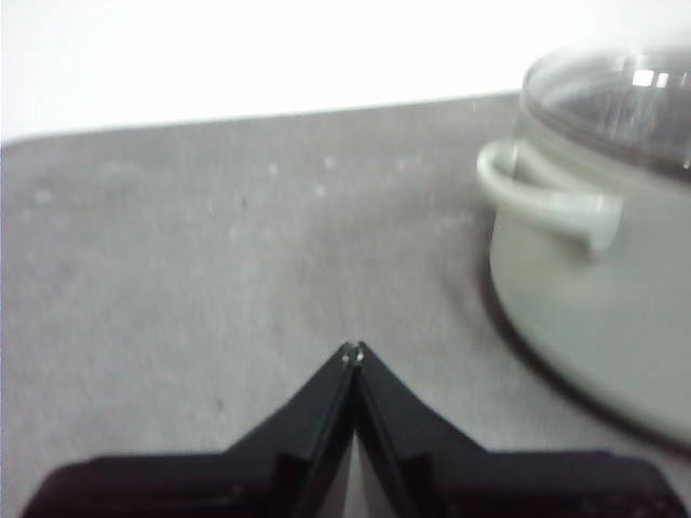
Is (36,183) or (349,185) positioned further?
(36,183)

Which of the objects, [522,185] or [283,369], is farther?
[283,369]

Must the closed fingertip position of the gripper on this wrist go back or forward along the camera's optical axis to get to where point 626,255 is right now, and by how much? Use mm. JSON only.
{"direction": "forward", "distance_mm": 69}

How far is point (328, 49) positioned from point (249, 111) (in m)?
0.14

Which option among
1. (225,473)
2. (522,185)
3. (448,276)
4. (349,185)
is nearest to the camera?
(225,473)

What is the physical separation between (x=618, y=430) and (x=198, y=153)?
20.81 inches

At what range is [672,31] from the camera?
742 millimetres

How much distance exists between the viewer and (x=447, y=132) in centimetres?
62.3

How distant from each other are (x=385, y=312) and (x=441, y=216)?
14.4 cm

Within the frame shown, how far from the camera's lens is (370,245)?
41.3 centimetres

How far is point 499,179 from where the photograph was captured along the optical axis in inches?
8.63

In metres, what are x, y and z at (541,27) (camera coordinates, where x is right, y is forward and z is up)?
(0.271, 0.712, 0.336)

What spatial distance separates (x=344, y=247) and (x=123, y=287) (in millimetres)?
175

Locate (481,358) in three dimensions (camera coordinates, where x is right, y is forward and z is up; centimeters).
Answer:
(7.8, 30.0, -6.1)

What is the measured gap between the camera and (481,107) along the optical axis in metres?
0.70

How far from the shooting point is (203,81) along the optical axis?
68.7 cm

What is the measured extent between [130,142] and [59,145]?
0.317 feet

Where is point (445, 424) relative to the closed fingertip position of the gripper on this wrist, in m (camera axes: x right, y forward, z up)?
(0.017, -0.044, -0.003)

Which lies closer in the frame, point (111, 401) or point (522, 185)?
point (522, 185)

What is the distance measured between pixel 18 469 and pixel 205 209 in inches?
11.01

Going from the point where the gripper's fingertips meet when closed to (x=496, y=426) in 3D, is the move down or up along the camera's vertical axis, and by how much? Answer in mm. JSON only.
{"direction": "down", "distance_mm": 61}

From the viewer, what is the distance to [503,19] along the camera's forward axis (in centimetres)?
70.0

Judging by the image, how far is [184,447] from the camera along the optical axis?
257 mm

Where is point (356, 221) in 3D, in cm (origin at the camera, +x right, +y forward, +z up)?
(0.3, 44.7, 3.5)

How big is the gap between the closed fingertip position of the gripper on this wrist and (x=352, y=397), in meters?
0.02

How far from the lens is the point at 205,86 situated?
69.1cm

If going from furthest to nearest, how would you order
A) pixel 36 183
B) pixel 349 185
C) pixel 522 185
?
pixel 36 183, pixel 349 185, pixel 522 185
